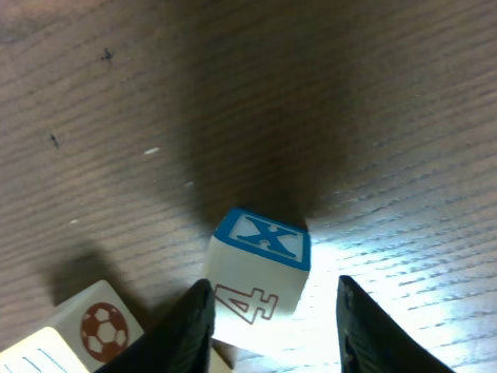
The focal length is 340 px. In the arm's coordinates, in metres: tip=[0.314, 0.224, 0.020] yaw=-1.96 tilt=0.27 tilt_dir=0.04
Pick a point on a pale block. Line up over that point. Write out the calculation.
Pale block: at (256, 267)
Where the gripper would land: (267, 307)
Gap right in the picture ≈ -0.004 m
Gap up in the picture ≈ 0.011 m
Picture right, in the arm's axes = (cos(yaw), sin(yaw)) = (cos(-1.96), sin(-1.96)) = (-0.379, -0.925)
Picture up, in the arm's axes = (-sin(yaw), cos(yaw)) = (0.925, -0.379)
Move = gap right * picture right + gap up * picture up = -0.004 * (-0.379, -0.925) + 0.011 * (0.925, -0.379) = (0.012, 0.000) m
New position = tip + move = (0.314, 0.224) + (0.012, 0.000) = (0.326, 0.224) m
Distance to move = sqrt(0.012^2 + 0.000^2) = 0.012 m
Lined up before moving (within 0.02 m)? 0.012 < 0.02, so yes
